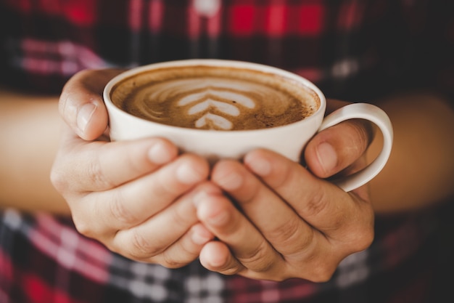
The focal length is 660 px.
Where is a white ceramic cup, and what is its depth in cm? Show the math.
Position in the image: (249, 138)
Endpoints: (108, 110), (391, 140)
Size in pixels = √((391 − 108)² + (140 − 110)²) = 285 px
Actual size ≈ 11.9 cm
Depth = focal length × actual size ÷ size in pixels = 660 × 11.9 ÷ 285 = 27.6 cm
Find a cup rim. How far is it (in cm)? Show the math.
Position in the image: (213, 63)
Endpoints: (104, 87), (324, 96)
Size in pixels = √((324 − 104)² + (96 − 87)²) = 220 px
Actual size ≈ 11.1 cm
Depth = focal length × actual size ÷ size in pixels = 660 × 11.1 ÷ 220 = 33.3 cm
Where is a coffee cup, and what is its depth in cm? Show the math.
Position in the image: (231, 111)
Endpoints: (103, 94), (392, 133)
Size in pixels = √((392 − 103)² + (133 − 94)²) = 292 px
Actual size ≈ 14.0 cm
Depth = focal length × actual size ÷ size in pixels = 660 × 14.0 ÷ 292 = 31.6 cm
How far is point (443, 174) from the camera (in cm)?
43.7
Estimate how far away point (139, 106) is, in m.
0.317
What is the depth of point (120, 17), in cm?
40.6
